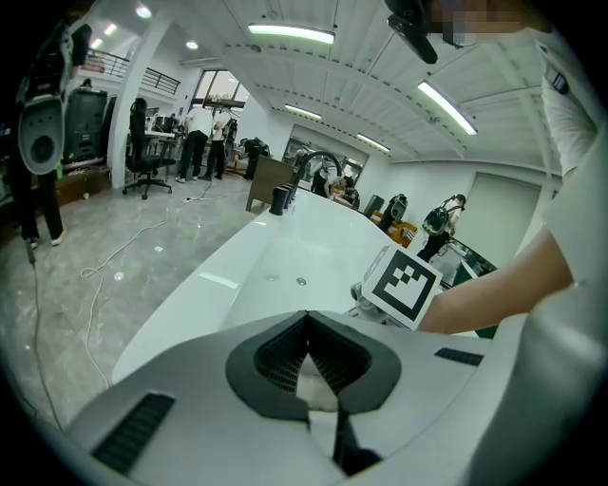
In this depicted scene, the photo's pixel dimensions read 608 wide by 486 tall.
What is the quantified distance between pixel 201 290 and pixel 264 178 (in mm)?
1759

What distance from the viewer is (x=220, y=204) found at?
175.3 cm

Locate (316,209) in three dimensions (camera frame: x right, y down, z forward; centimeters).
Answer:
(11.3, -32.6, 134.2)

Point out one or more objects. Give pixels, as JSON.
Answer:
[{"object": "tub", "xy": [276, 261]}, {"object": "faucet", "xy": [319, 154]}]

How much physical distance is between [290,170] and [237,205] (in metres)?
0.923

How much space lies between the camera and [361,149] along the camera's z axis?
421.5 cm

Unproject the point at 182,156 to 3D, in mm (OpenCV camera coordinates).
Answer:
(-2048, -1471, 1759)

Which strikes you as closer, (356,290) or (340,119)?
(356,290)

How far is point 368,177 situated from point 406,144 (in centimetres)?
172.8

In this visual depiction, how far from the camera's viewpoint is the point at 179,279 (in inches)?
27.75

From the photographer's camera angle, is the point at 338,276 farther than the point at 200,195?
No

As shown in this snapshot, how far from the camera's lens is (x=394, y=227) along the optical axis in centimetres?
340.8

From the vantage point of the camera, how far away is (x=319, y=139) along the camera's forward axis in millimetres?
4122

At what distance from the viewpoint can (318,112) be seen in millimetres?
3533

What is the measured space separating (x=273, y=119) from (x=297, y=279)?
5387mm

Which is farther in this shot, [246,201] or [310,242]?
[246,201]

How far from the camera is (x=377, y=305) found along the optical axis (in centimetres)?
12.0

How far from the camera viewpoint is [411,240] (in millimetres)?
2916
